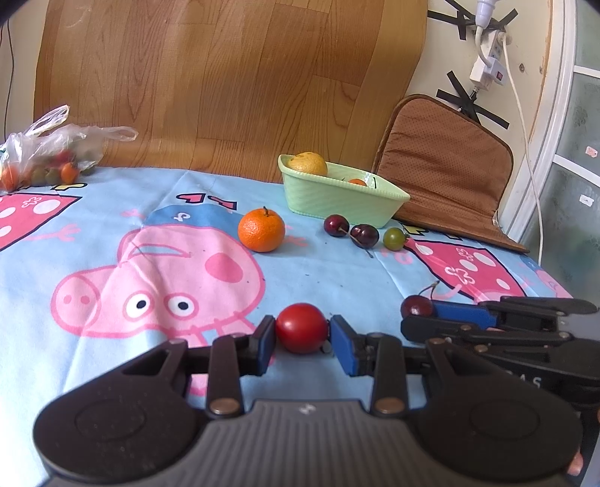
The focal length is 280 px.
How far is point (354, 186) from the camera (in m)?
0.31
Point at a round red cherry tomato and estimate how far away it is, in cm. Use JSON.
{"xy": [302, 328], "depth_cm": 14.5}
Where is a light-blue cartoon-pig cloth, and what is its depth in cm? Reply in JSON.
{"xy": [113, 225], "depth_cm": 22.2}
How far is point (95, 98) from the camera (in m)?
0.34
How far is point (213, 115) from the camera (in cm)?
41.9
